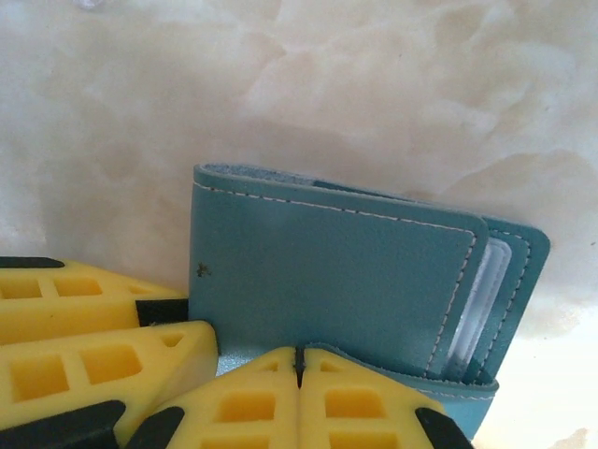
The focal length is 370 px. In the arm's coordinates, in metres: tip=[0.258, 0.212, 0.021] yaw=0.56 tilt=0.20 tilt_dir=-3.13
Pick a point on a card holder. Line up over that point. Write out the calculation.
Card holder: pixel (416, 289)
Spot straight below the gripper: (311, 327)
Offset right in the image: about 0.026 m
Offset up in the image: about 0.025 m
Image right, in the arm's axes = (cos(yaw), sin(yaw)) = (cos(0.56), sin(0.56)) = (0.847, 0.531)
Image up, in the arm's axes = (-sin(yaw), cos(yaw)) = (-0.531, 0.847)
Move = offset right * image right + offset up * image up = 0.026 * (0.847, 0.531) + 0.025 * (-0.531, 0.847) = (0.009, 0.035) m
New position = tip + move = (0.258, 0.212) + (0.009, 0.035) = (0.267, 0.247) m
Length of the move = sqrt(0.009^2 + 0.035^2) = 0.036 m
Lined up before the move (within 0.02 m)? 0.036 >= 0.02, so no
